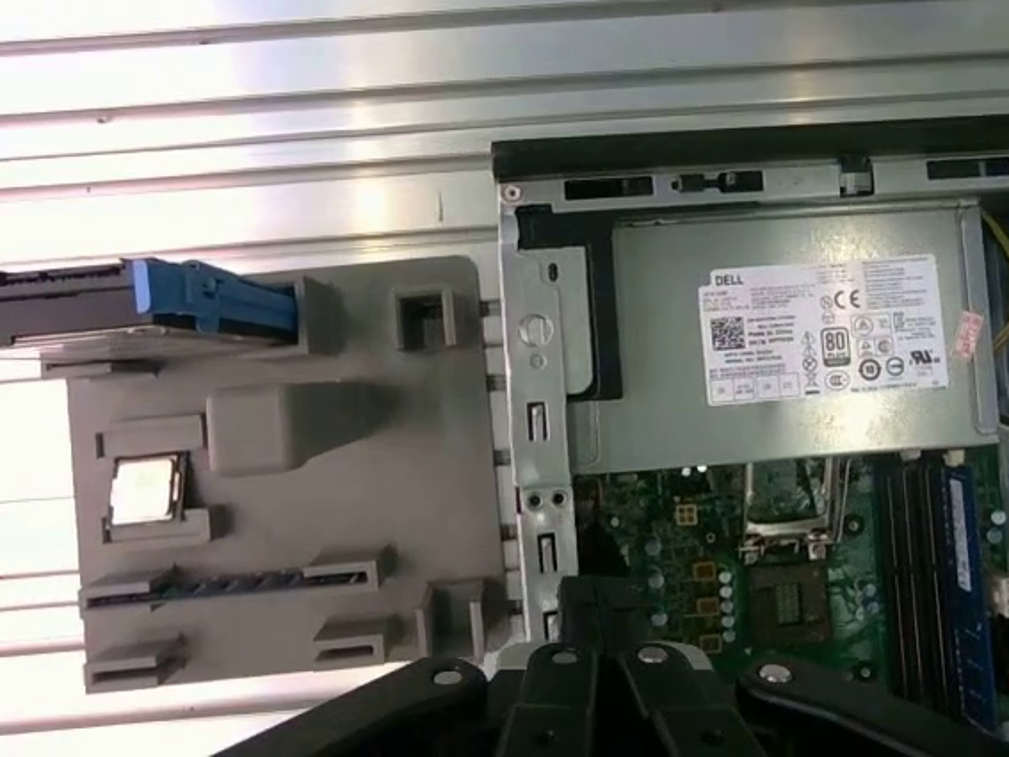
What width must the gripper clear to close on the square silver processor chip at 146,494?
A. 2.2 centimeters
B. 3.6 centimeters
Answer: B
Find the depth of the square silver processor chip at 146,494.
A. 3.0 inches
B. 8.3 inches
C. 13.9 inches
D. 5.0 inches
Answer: C
